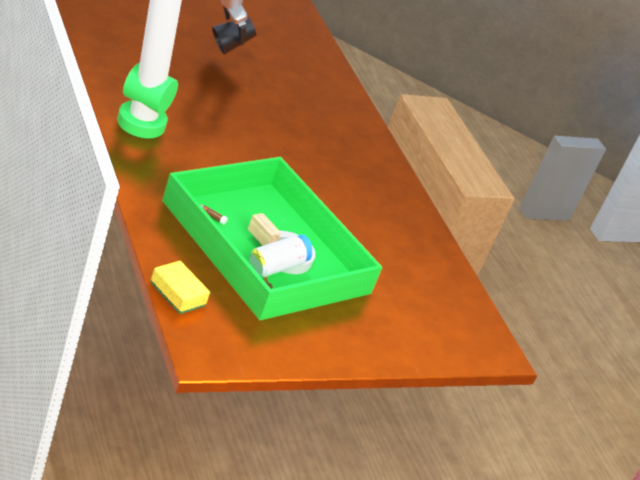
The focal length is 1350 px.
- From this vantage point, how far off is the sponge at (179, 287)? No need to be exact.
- roughly 9 feet
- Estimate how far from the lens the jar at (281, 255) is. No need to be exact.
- roughly 9 feet
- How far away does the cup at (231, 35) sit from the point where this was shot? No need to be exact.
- roughly 11 feet
